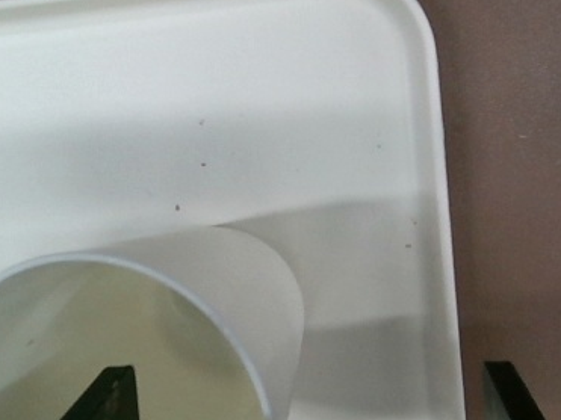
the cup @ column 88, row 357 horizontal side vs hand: left
